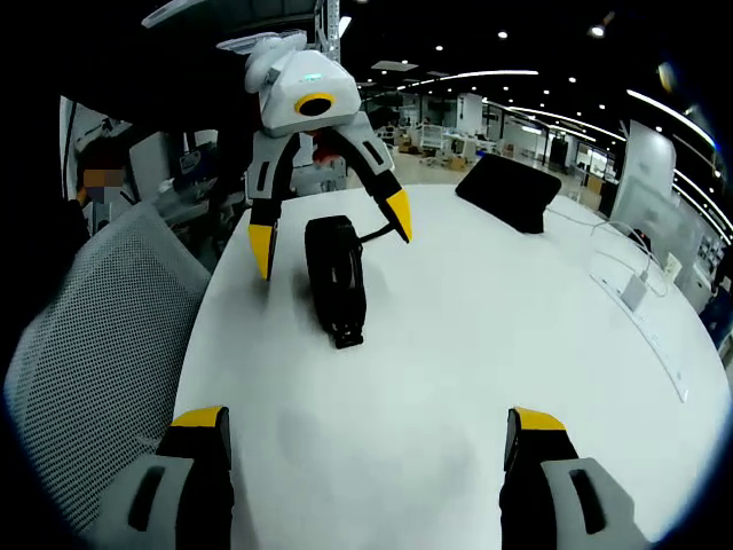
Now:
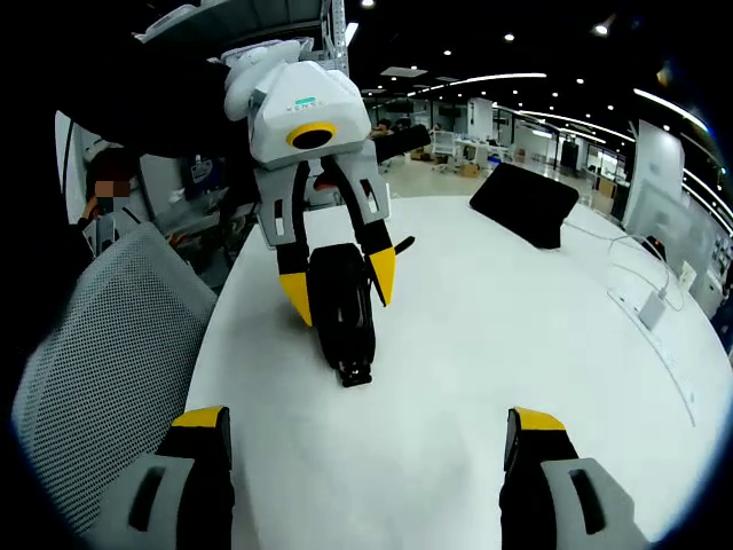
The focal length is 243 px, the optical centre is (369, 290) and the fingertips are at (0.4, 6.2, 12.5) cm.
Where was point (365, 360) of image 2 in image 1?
[356, 322]
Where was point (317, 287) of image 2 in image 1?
[313, 250]
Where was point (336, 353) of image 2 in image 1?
[329, 314]
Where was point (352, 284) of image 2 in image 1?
[345, 249]
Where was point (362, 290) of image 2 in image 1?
[354, 255]
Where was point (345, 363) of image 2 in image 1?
[338, 325]
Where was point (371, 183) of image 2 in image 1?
[373, 144]
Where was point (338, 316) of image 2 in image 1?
[332, 276]
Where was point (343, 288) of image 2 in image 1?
[338, 251]
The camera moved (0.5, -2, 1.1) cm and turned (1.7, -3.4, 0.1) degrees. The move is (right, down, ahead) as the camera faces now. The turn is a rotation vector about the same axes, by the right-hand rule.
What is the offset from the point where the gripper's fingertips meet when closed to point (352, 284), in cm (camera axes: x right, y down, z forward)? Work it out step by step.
In image 1: (345, 249)
Lens distortion: small
With the camera's turn undone = (345, 249) rotated by (-1.7, 3.4, -0.1) degrees = (360, 257)
Parallax in y = 257 - 284 = -27 px
Pixels from centre = 257 - 290 = -33 px
Depth = (focal length * move down - pixels from centre * move ahead) / parallax = (243 * (-2) - (-33) * 1.1) / (-27) = (-486 - (-36.3)) / (-27) = -449.7 / (-27) = 16.7 cm
Right of the camera = (x - centre x) * depth / focal length = (352 - 369) * 16.7 / 243 = -1.2 cm
Down from the camera = (y - centre y) * depth / focal length = (284 - 290) * 16.7 / 243 = -0.4 cm
Offset = (right, down, depth) - fingertips = (-1.2, -0.4, 16.7) - (0.4, 6.2, 12.5) = (-1.6, -6.6, 4.2) cm
Would the fingertips close on that exact spot? no
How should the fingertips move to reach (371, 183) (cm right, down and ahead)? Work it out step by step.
In image 1: (373, 144)
Lens distortion: too large to triangulate
Depth by eye ≈ 16.8 cm
Right of the camera ≈ 0.2 cm
Down from the camera ≈ -7.9 cm
Offset = (right, down, depth) - fingertips = (0.2, -7.9, 16.8) - (0.4, 6.2, 12.5) = (-0.2, -14.1, 4.3) cm
Would the fingertips close on that exact spot? no
